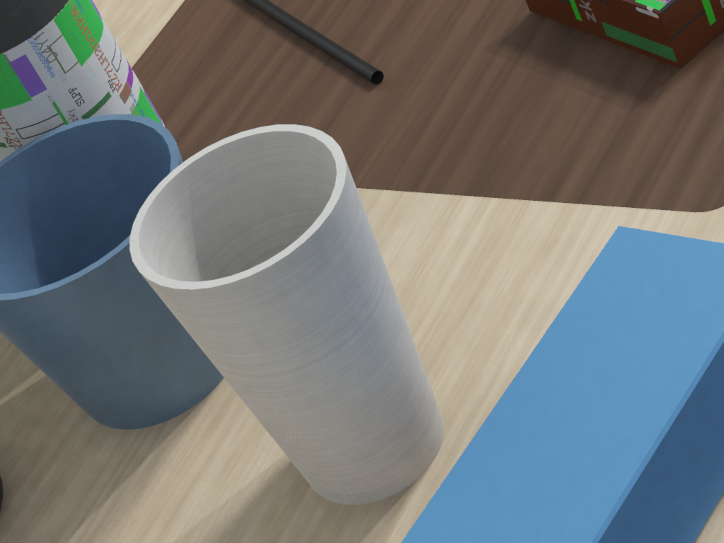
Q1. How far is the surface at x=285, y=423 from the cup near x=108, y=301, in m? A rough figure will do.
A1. 0.08 meters.

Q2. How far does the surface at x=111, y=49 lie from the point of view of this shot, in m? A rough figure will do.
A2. 0.72 meters.

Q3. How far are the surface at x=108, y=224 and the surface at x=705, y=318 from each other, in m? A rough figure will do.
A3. 0.25 meters.

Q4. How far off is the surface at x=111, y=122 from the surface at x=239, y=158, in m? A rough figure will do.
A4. 0.11 meters.

